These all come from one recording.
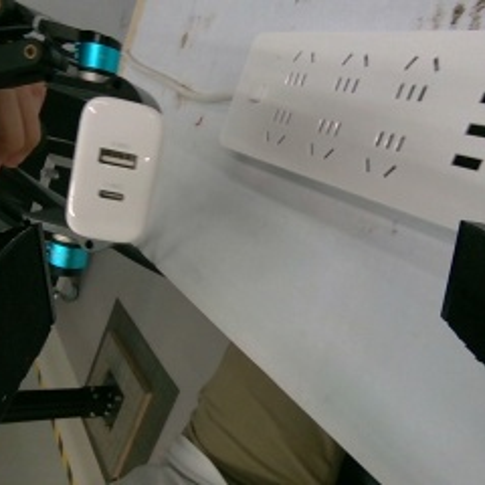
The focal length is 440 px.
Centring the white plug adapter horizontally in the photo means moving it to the right.
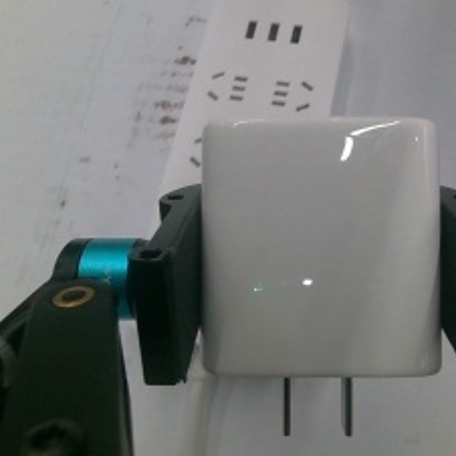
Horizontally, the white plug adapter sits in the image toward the right.
